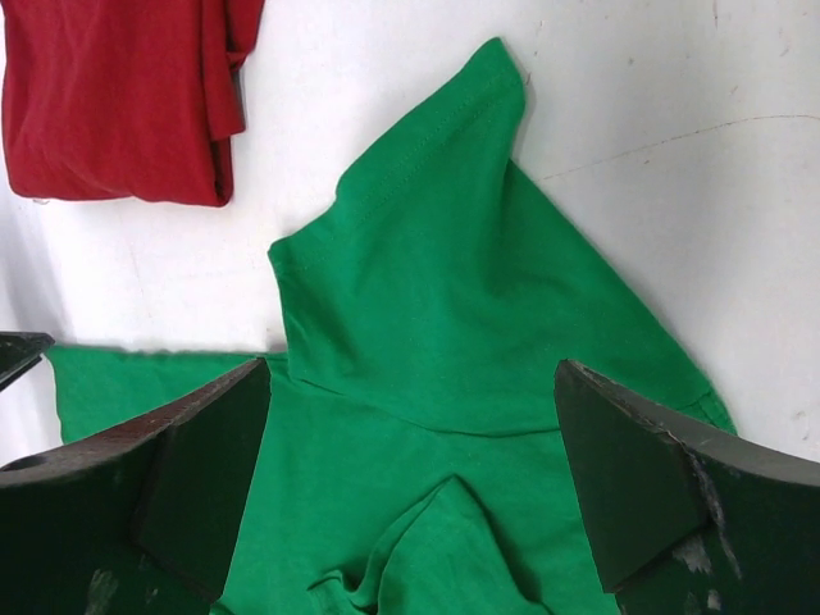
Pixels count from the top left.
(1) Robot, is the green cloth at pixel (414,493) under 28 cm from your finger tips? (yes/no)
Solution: Yes
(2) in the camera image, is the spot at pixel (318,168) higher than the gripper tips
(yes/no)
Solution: Yes
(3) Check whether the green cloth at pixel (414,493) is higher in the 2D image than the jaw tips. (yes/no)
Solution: No
